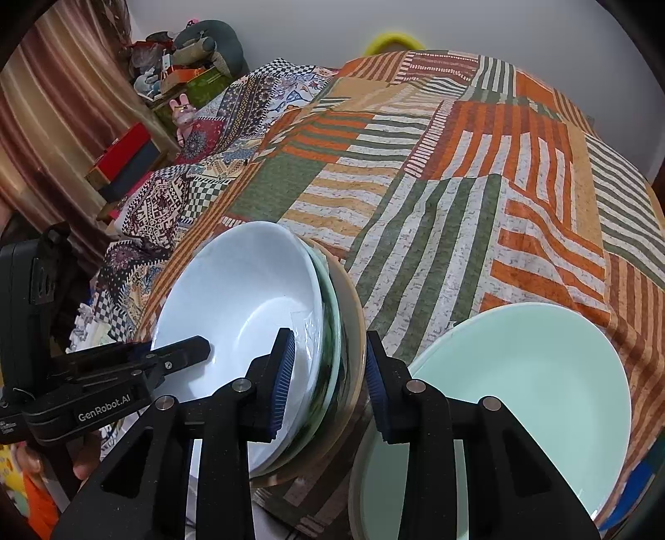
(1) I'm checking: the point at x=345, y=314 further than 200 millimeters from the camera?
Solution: no
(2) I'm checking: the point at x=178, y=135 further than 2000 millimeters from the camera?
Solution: no
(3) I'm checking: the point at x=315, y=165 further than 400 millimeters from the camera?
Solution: no
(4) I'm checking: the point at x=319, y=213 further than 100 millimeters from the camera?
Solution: yes
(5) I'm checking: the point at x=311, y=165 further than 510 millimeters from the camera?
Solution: no
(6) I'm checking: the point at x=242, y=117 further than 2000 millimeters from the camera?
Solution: no
